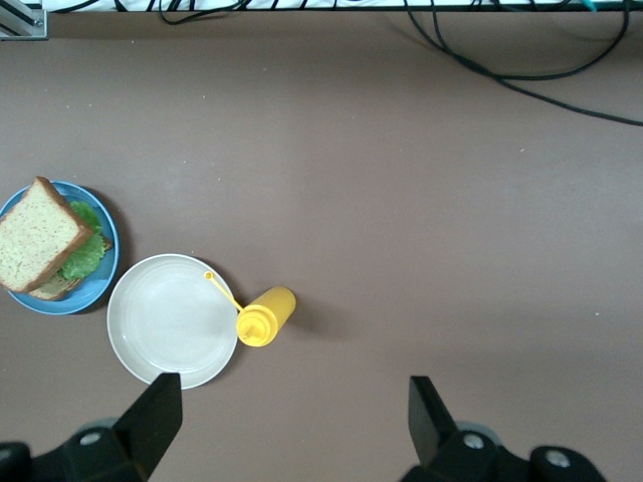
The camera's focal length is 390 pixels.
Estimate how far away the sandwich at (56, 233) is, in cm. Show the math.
Physical size ~ 15.1 cm
Endpoints: (9, 289), (84, 202)
Apparent size = sqrt((84 - 9)**2 + (289 - 202)**2) = 115 px
Depth = focal length * physical size / apparent size = 390 * 15.1 / 115 = 51.2 cm
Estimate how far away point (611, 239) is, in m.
0.53
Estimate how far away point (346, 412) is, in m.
0.57
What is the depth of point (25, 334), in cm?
60.7
